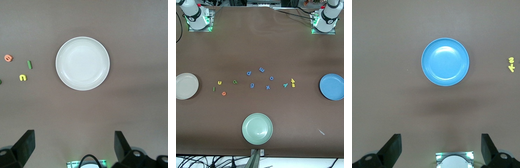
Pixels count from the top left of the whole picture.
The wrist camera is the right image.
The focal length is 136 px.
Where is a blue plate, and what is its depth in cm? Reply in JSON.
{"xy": [445, 61], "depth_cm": 57.9}
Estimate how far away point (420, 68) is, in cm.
59.2
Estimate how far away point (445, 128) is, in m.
0.662
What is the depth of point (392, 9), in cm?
53.5
